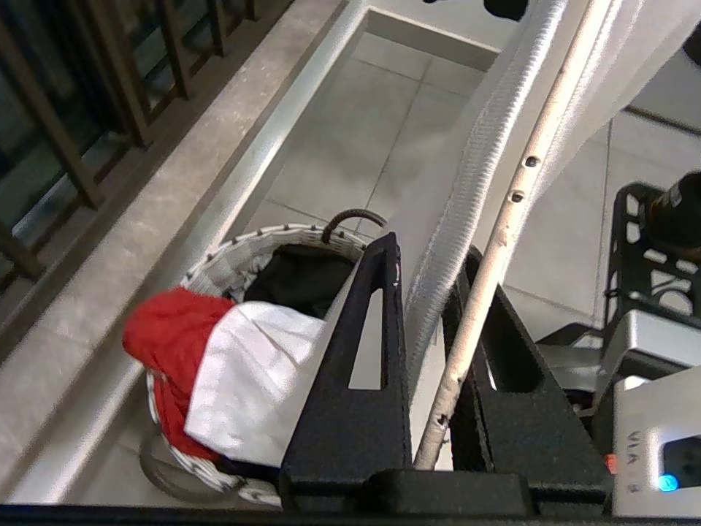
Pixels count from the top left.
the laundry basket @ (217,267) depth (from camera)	0.705 metres.
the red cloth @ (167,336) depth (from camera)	0.601 metres.
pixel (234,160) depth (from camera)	0.898 metres.
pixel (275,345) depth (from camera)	0.618 metres.
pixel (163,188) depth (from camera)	0.821 metres.
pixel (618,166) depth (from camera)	1.283 metres.
